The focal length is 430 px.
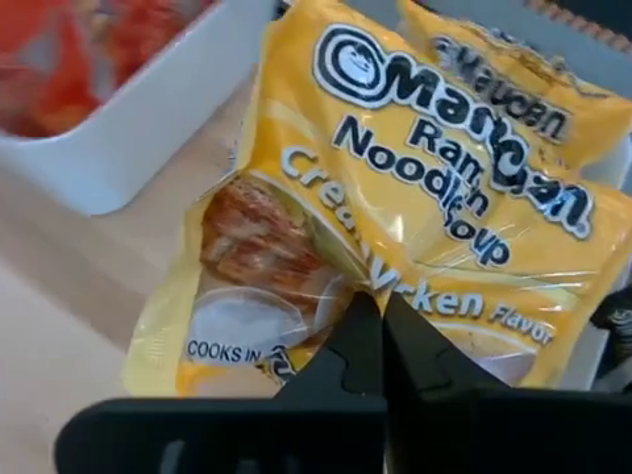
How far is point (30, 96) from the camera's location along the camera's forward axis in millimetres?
174

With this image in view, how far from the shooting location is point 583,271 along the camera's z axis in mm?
128

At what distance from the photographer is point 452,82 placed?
11.8 centimetres

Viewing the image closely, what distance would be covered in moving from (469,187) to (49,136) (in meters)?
0.176

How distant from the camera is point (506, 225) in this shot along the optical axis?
4.89 inches

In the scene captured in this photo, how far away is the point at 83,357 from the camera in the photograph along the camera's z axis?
214mm

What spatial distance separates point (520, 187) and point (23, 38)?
0.180m

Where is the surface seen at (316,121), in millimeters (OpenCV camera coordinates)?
(0, -30, 112)

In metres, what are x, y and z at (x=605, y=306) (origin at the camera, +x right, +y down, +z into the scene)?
(0.138, 0.033, 0.197)

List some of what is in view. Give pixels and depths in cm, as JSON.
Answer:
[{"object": "yellow packet", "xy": [408, 250], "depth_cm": 11.1}]

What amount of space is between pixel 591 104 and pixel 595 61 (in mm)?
1895

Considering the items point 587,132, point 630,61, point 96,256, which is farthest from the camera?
point 630,61

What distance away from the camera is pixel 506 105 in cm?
20.2

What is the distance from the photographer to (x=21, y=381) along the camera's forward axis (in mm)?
205

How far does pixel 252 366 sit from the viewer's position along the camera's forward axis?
107mm

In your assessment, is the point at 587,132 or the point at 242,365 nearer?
the point at 242,365

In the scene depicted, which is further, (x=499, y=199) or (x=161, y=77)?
(x=161, y=77)

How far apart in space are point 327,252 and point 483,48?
0.155m
